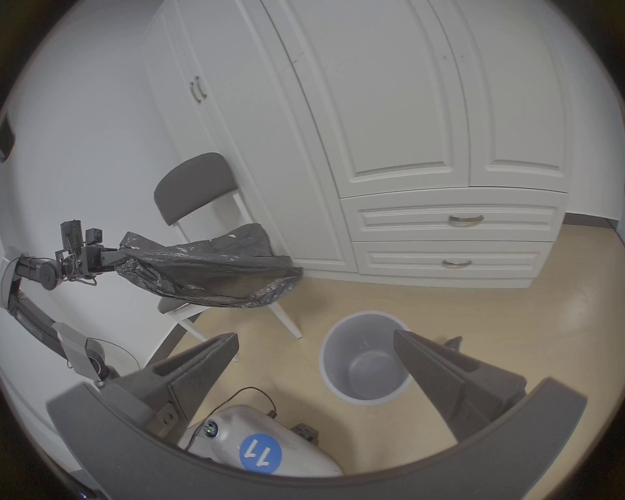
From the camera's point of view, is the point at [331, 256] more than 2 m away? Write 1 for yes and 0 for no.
0
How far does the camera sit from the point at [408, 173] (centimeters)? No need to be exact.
The camera is 41 cm from the point at [408, 173].
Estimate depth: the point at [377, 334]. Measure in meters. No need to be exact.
The depth is 0.46 m.
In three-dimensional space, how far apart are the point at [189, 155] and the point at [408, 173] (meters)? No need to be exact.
Somewhere around 0.99 m.
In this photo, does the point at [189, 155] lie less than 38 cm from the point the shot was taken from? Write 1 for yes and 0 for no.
0
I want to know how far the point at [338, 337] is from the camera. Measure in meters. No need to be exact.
The point at [338, 337] sits about 0.43 m away.
